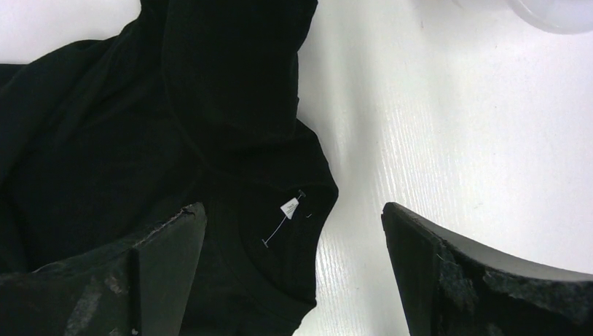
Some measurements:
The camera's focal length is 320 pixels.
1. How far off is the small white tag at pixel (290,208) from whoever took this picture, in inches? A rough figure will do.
That's 10 in.
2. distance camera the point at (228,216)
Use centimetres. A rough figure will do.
Close to 25 cm.
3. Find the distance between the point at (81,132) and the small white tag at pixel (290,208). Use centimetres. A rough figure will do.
About 17 cm apart.
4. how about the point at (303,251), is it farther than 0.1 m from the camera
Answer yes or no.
yes
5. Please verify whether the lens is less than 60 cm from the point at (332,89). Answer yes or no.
yes
